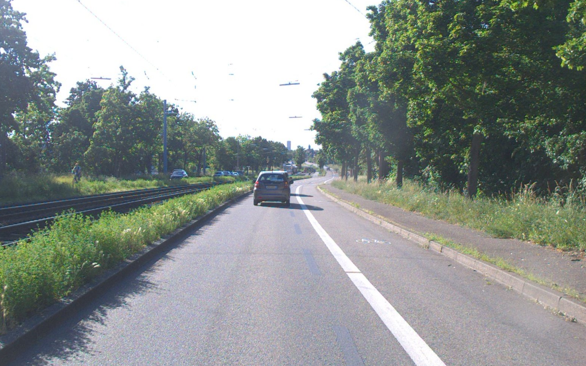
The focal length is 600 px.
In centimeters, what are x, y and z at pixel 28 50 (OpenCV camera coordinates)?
(-1455, -696, 3254)

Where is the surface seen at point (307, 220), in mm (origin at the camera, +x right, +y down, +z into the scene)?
(460, 1123, 19084)

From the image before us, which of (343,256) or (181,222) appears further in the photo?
(181,222)

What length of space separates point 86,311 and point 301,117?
66594mm

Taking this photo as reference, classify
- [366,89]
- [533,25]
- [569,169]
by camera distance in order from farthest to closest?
1. [366,89]
2. [569,169]
3. [533,25]

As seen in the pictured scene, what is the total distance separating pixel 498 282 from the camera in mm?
8913

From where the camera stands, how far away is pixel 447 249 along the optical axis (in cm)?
1207

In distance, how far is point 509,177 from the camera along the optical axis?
28461mm

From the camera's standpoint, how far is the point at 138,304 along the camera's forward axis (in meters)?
6.78

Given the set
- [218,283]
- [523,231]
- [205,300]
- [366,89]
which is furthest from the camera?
[366,89]

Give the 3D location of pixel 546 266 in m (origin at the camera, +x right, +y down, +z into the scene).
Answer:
(3.88, 1.21, 9.34)

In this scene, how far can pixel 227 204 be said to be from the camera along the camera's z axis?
25475mm

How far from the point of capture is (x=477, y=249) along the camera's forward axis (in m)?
10.9

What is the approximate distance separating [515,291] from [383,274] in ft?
6.07

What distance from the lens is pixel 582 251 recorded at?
1087 centimetres

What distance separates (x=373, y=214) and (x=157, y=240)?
11.2 meters

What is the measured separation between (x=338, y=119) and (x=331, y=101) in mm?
2541

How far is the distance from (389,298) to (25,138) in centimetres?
5915

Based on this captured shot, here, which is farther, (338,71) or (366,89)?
(338,71)

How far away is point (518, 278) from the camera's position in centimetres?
866

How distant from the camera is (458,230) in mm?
15237

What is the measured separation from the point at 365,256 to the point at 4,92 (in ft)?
84.5

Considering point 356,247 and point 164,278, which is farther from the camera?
point 356,247
